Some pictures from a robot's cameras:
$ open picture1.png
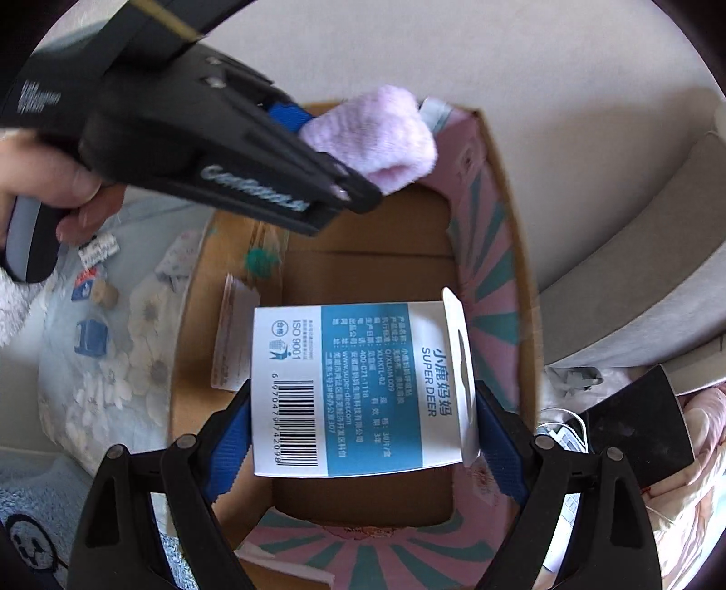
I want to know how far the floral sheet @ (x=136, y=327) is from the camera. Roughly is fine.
22 cm
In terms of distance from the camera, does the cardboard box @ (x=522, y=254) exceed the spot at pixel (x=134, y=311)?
No
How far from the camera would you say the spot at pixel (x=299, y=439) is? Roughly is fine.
9 cm
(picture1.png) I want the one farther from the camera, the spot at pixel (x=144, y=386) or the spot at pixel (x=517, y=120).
The spot at pixel (x=144, y=386)
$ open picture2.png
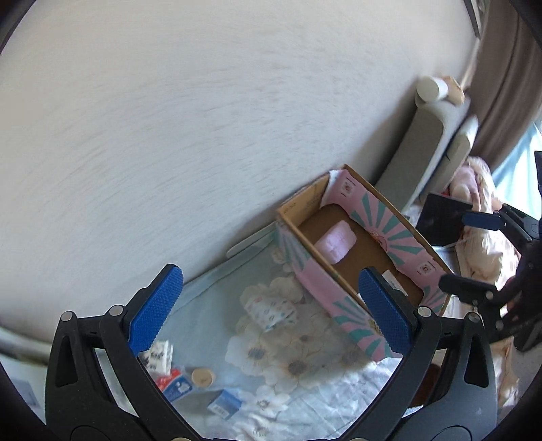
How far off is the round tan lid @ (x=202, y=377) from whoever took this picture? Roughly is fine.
27 cm
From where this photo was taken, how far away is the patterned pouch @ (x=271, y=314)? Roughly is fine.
35 cm
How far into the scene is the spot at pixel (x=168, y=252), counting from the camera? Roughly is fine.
25 cm
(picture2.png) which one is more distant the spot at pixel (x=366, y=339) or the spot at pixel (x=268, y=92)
The spot at pixel (x=366, y=339)
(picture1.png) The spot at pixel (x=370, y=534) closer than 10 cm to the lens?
No
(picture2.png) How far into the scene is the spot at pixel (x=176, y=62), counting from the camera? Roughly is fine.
10 cm
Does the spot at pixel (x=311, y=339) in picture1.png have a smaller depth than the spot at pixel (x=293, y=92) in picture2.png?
Yes
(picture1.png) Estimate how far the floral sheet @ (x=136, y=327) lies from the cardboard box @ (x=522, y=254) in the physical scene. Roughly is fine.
33 cm
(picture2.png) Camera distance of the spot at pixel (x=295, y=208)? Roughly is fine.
36 cm
